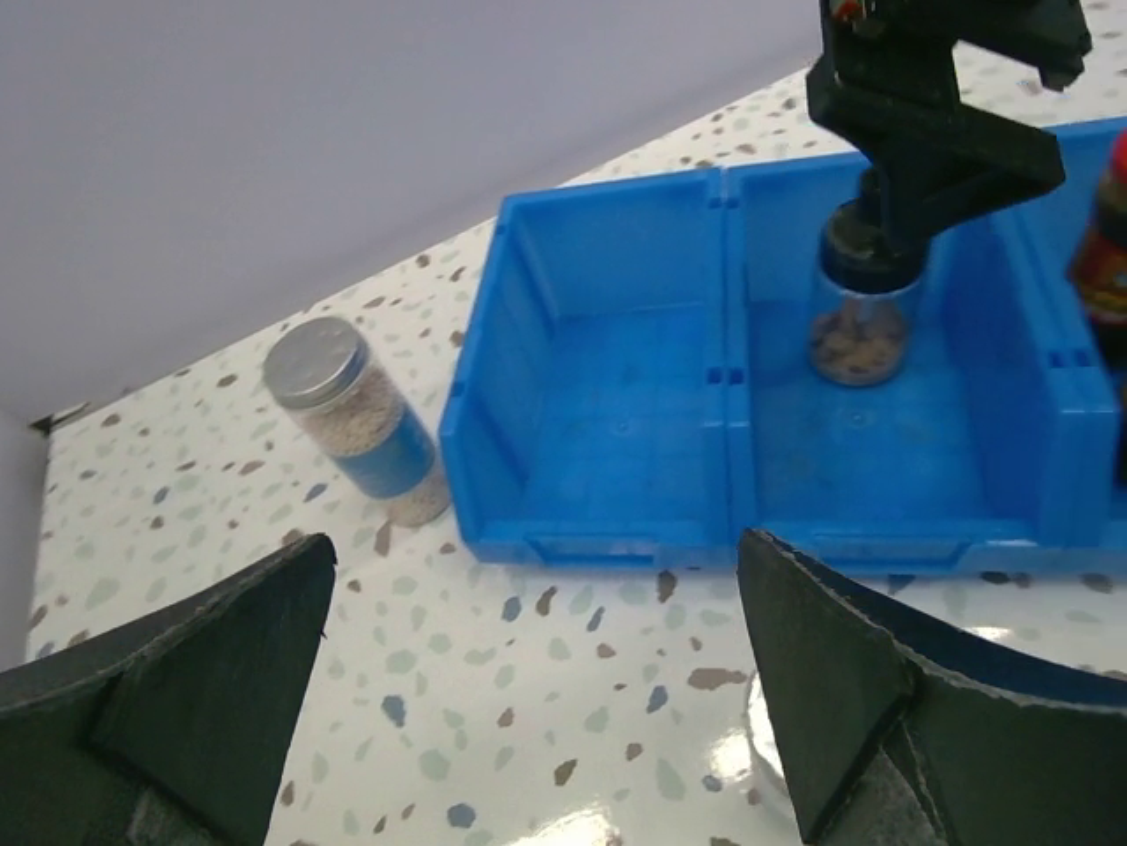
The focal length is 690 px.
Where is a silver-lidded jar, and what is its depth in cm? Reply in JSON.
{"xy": [323, 374], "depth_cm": 36.3}
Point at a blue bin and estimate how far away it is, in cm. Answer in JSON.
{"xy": [640, 409], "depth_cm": 48.0}
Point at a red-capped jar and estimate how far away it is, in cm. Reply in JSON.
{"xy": [1097, 272], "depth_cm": 36.6}
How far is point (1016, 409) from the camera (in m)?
0.34
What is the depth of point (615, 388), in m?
0.50
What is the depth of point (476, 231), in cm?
64.7
